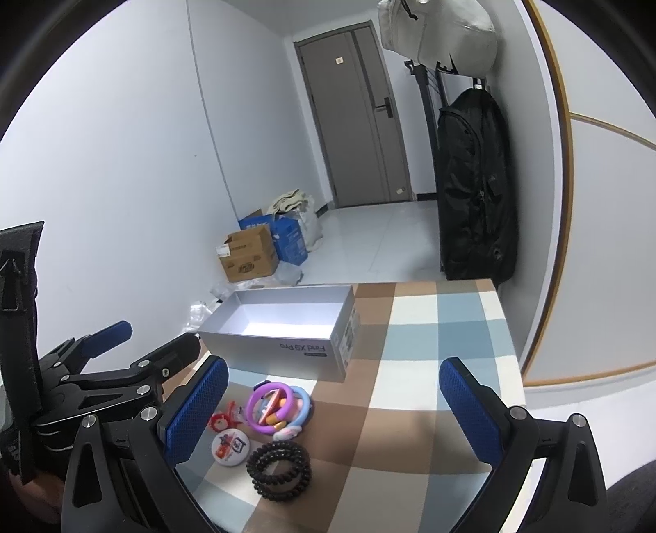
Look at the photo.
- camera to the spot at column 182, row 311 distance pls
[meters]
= 1.044
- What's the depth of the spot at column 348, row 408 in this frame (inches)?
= 8.6
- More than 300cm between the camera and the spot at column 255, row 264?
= no
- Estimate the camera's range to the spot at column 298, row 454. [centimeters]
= 17.2
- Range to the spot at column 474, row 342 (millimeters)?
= 247
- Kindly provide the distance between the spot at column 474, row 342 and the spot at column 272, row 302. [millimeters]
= 265
